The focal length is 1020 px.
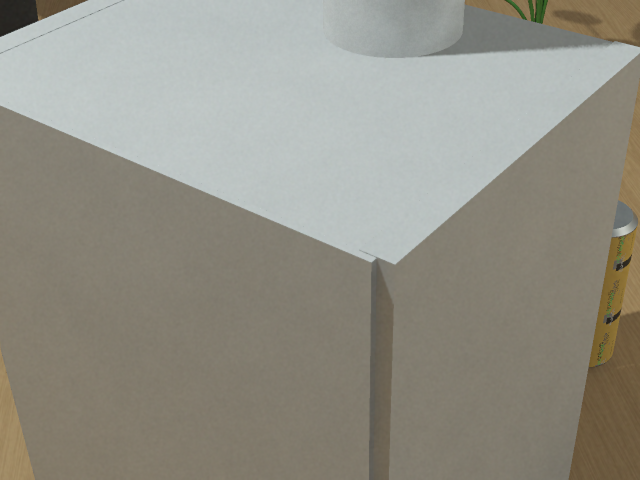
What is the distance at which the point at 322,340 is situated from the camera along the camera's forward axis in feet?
1.378

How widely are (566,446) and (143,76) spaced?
1.225 ft

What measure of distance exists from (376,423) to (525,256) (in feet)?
0.384

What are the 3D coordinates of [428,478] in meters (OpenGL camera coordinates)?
(0.052, -0.113, -0.484)

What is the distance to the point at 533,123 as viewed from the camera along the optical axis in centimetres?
46.3

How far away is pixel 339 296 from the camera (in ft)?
1.311

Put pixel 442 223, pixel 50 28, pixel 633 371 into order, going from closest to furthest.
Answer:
pixel 442 223 < pixel 50 28 < pixel 633 371

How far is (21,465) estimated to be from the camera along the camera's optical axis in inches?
28.95

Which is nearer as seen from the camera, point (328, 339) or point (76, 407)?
point (328, 339)

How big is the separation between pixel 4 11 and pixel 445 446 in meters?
0.488

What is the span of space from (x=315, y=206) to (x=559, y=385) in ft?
0.881

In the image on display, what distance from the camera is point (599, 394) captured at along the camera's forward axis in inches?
30.84

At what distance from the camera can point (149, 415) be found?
54.5 cm

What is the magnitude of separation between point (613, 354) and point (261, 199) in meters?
0.494

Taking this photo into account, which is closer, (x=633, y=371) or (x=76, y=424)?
(x=76, y=424)

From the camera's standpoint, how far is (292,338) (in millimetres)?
432

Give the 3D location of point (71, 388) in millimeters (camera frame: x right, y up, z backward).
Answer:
(-144, -86, -589)

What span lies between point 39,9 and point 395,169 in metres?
1.130

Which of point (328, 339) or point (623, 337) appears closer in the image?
point (328, 339)

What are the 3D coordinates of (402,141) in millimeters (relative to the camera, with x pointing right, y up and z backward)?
(37, 44, -452)

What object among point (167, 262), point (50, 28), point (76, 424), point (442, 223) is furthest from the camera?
point (76, 424)

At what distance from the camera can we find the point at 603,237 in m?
0.581

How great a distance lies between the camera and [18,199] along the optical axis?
1.710 ft
